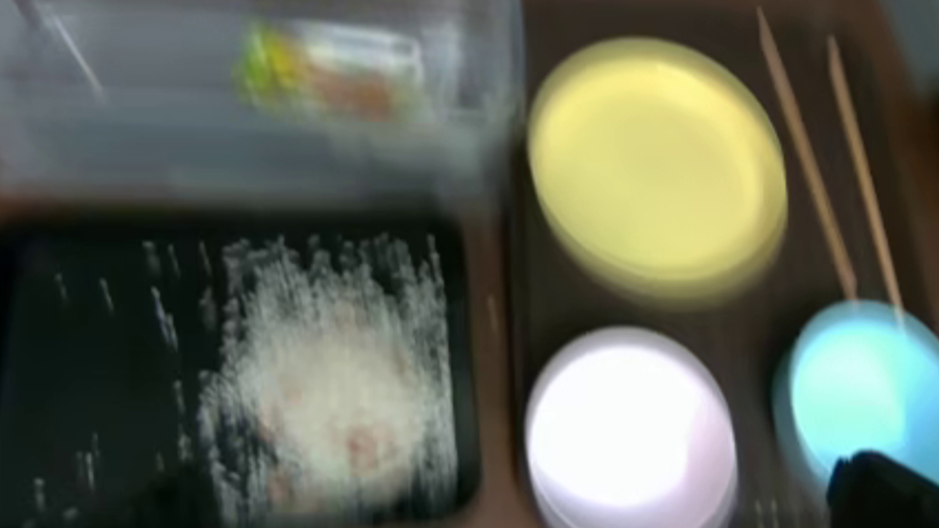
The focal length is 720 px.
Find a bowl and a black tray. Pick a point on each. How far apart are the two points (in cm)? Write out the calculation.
Bowl: at (631, 447), depth ≈ 42.8 cm
Black tray: at (67, 396), depth ≈ 39.4 cm
Gap across the image ≈ 31.8 cm
Depth gap = 42.8 - 39.4 = 3.4 cm
Straight-line distance = √(gap across the image² + depth gap²) = √(31.8² + 3.4²) = 32.0 cm
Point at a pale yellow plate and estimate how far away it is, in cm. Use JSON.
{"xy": [655, 149], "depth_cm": 51.8}
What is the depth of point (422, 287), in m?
0.45
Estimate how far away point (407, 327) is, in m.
0.44
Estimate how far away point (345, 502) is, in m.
0.40
